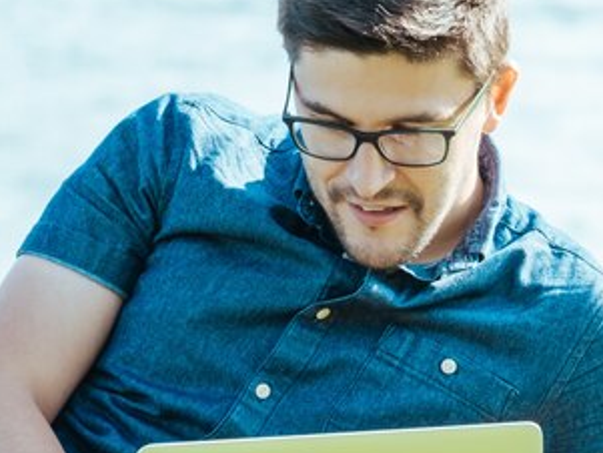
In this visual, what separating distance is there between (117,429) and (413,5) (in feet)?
3.39

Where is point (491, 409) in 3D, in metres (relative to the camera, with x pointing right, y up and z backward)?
(0.34, -0.33, -7.46)

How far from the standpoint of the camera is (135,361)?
765 centimetres

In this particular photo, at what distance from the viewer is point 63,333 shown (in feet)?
24.8

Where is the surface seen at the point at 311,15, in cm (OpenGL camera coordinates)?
(2, 37, -726)

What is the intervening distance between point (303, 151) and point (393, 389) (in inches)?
18.8

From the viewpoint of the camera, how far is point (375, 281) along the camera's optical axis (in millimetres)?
7471

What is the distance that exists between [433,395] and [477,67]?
60cm

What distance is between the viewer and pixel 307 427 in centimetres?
750

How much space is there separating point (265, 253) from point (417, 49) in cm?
62

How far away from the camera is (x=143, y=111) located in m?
7.93

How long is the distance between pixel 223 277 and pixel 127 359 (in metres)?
0.24

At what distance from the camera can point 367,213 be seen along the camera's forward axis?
7364 millimetres

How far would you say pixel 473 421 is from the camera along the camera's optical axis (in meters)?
7.45

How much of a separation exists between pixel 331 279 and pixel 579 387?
500 mm

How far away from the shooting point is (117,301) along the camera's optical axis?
7690 mm

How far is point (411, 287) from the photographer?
7.54m

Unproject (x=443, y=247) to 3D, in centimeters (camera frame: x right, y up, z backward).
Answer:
(26, -4, -773)
